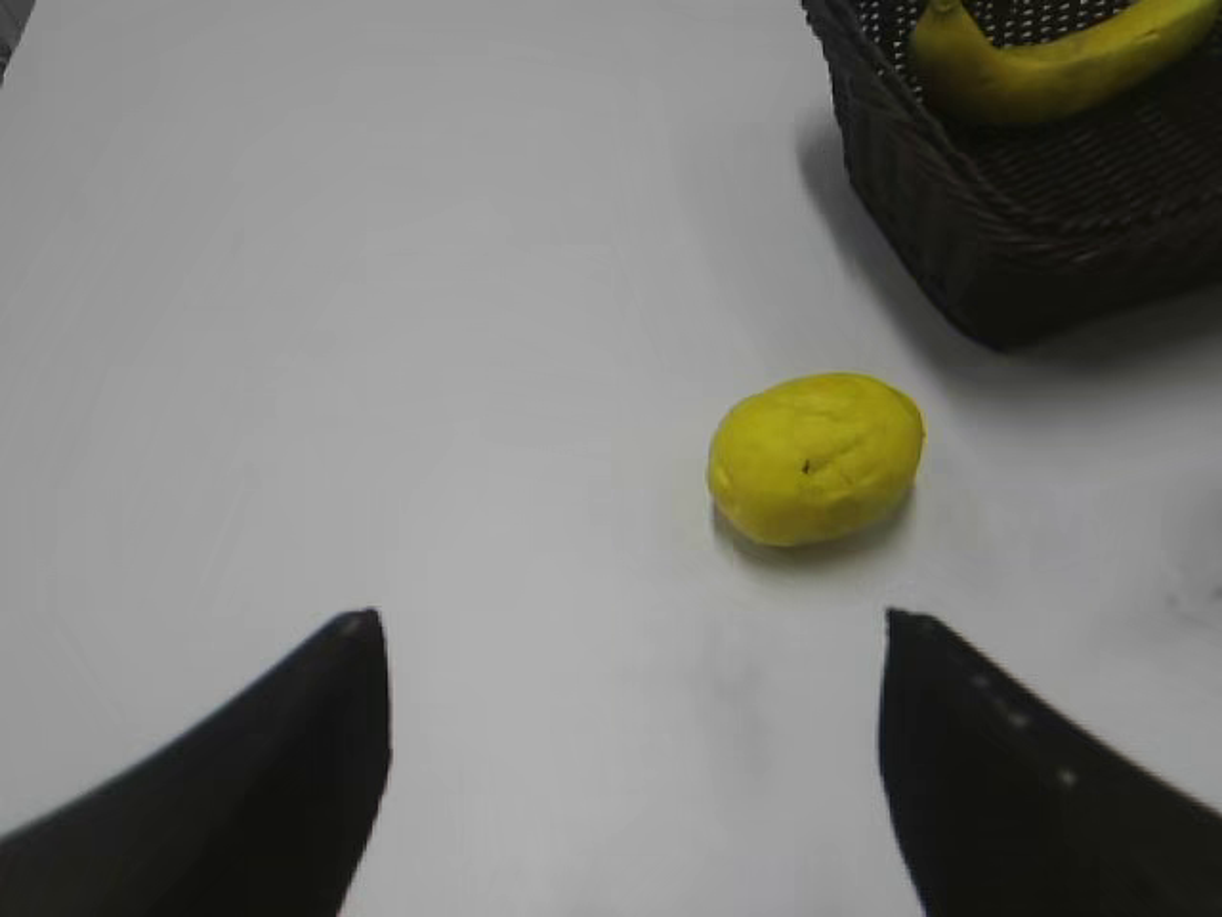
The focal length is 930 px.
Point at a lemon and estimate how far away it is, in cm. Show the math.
Location: (816, 457)
Opposite edges: (709, 482), (925, 436)
Size in pixels = √((925 - 709)² + (482 - 436)²) = 221 px
Real size ≈ 8.1 cm
Depth = focal length × real size / size in pixels = 930 × 8.1 / 221 = 34.1 cm
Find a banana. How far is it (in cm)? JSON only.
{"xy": [1051, 65], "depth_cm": 44.3}
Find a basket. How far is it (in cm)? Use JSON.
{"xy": [1012, 230], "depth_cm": 32.9}
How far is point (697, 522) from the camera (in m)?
0.384
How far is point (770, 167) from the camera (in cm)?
49.2
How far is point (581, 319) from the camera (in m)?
0.444
